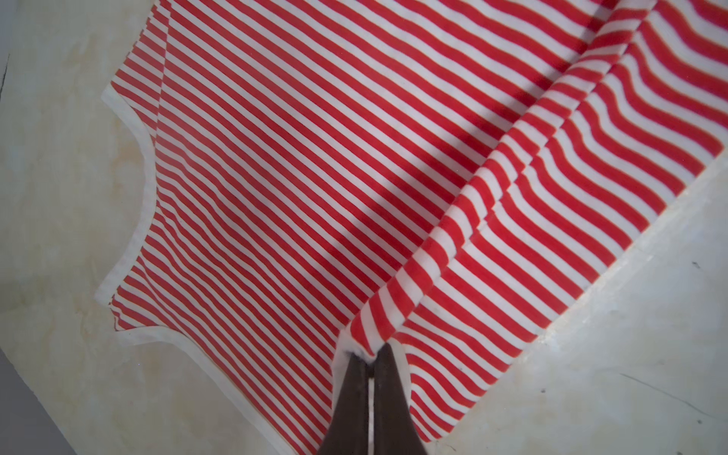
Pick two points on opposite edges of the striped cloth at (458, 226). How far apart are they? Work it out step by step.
Real span ≈ 32.9 cm
Edges: (142, 226), (647, 226)
Span in the image = 647 - 142 = 505 px
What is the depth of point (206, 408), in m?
0.212
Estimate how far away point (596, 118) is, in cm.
10.9
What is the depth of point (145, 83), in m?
0.200
